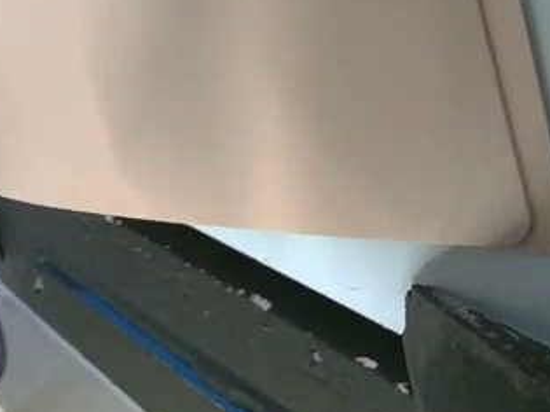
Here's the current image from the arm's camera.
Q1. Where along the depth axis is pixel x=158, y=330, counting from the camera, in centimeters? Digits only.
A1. 27.5

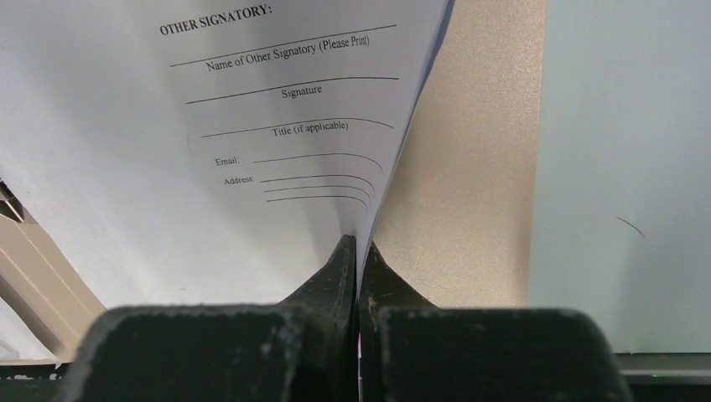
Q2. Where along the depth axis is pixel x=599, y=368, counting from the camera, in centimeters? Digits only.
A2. 2.9

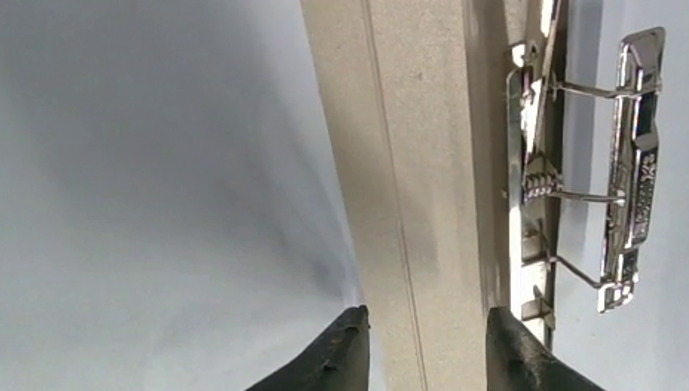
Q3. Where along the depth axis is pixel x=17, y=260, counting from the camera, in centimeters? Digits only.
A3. 12.9

